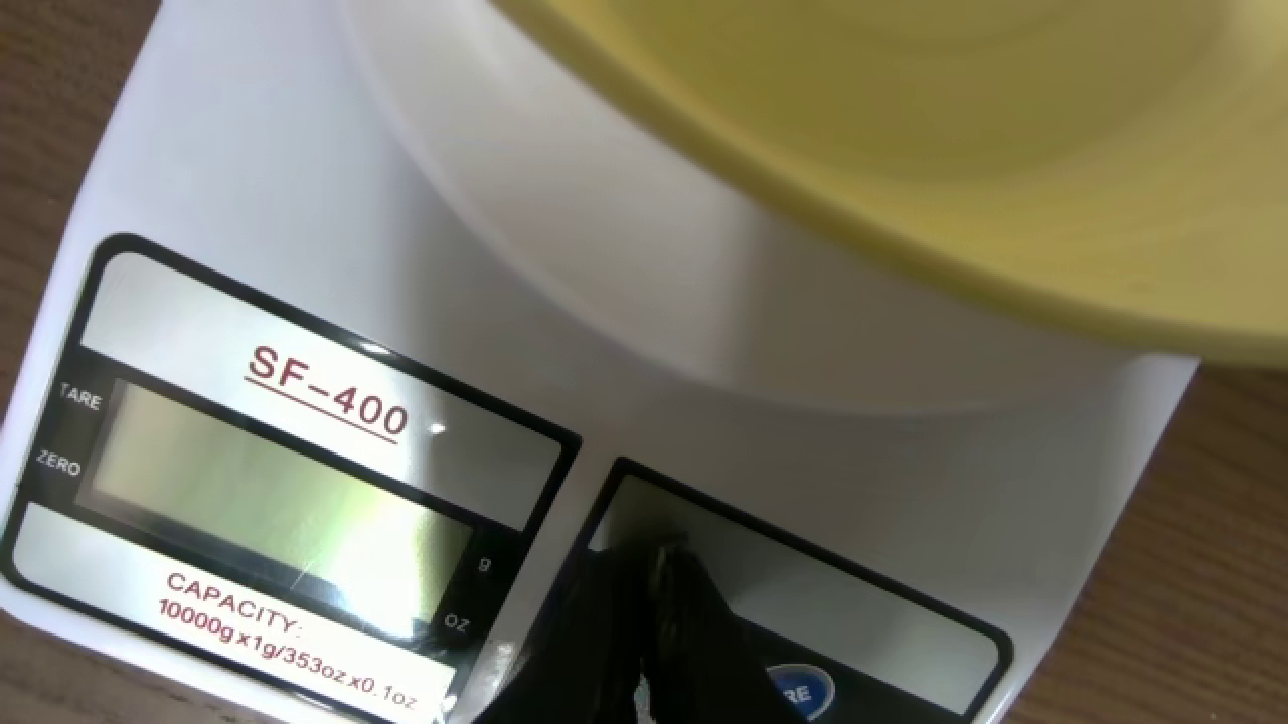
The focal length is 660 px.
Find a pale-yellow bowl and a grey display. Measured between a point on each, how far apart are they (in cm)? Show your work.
Pale-yellow bowl: at (906, 141), depth ≈ 8.6 cm
Grey display: at (284, 473), depth ≈ 9.0 cm
Difference across the image ≈ 9.6 cm
Depth difference = 9.0 − 8.6 = 0.4 cm
Distance = √(difference across the image² + depth difference²) = √(9.6² + 0.4²) = 9.6 cm
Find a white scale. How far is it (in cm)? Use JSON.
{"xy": [244, 202], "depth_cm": 8.4}
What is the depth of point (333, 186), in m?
0.084
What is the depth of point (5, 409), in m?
0.104
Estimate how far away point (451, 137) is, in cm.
7.9
